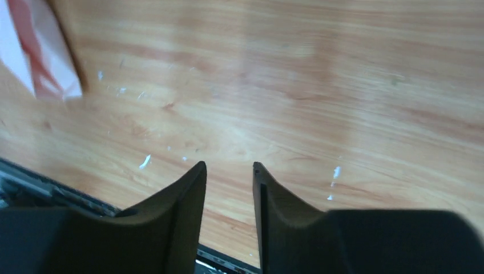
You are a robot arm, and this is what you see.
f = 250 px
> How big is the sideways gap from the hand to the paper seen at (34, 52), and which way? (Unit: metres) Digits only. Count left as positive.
0.255
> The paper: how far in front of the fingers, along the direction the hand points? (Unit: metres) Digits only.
0.197
